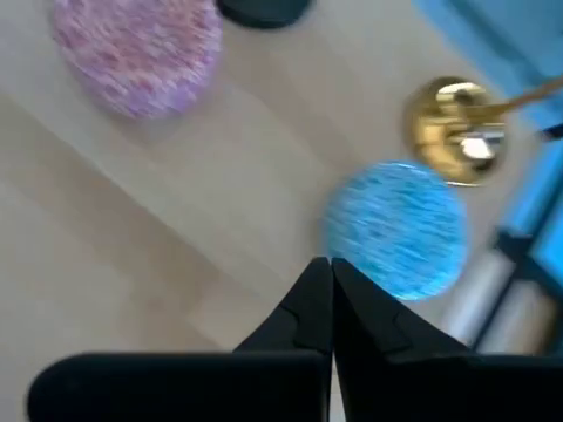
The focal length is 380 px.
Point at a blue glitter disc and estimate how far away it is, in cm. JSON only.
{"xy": [395, 229], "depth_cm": 16.0}
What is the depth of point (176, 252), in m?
0.31
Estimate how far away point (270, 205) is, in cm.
18.5
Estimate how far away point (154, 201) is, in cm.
16.9
